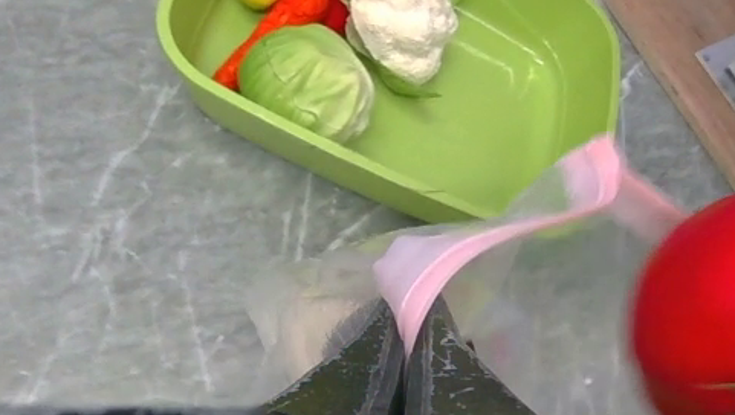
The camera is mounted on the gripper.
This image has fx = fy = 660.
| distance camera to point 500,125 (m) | 0.61 |
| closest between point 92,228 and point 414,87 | point 92,228 |
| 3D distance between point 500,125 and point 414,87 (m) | 0.10 |
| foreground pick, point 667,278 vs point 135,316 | point 667,278 |
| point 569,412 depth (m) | 0.51 |
